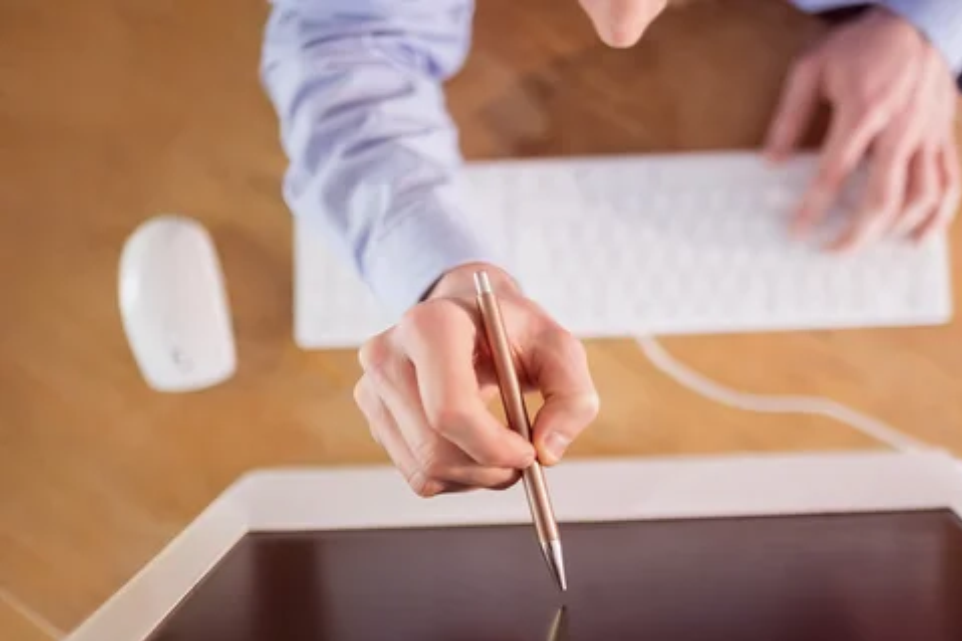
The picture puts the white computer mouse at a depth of 0.899 meters.
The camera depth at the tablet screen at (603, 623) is 0.711 meters.
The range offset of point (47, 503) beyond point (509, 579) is 0.169 meters.
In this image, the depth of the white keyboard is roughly 0.929 meters.
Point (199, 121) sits 0.946 meters from the camera.
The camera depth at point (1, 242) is 0.938 meters.
